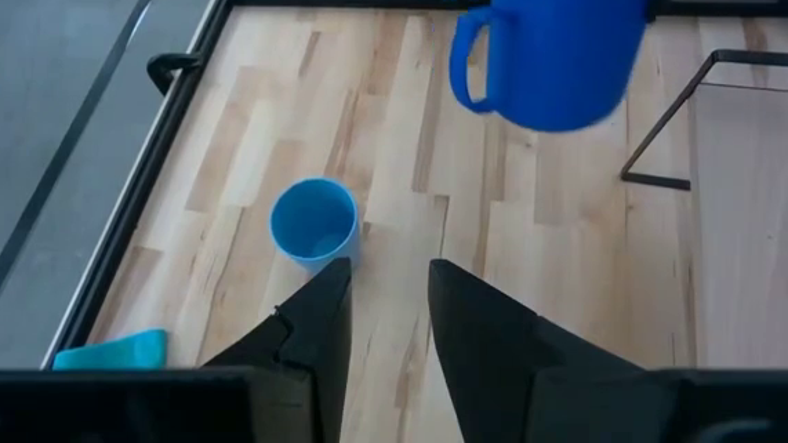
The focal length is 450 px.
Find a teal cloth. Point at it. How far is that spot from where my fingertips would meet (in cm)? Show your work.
Where the fingertips would meet: at (391, 278), depth ≈ 11.0 cm
Teal cloth: at (133, 352), depth ≈ 45.9 cm
Ahead = object depth − fingertip depth = 45.9 − 11.0 = 34.9 cm
Right of the fingertips ≈ -23.5 cm
Down from the fingertips ≈ 13.9 cm
Straight-line distance = √(ahead² + right² + down²) = √(34.9² + (-23.5)² + 13.9²) = 44.3 cm
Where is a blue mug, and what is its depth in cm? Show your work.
Location: (562, 15)
Edges: (478, 8), (635, 55)
Span in the image = √((635 − 478)² + (55 − 8)²) = 164 px
Physical span ≈ 8.8 cm
Distance from the camera = focal length × physical span ÷ span in the image = 450 × 8.8 ÷ 164 = 24.1 cm
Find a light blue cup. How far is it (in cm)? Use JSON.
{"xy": [313, 217], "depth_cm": 45.5}
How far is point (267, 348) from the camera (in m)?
0.063
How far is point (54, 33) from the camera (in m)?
2.185
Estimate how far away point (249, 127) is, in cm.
58.9
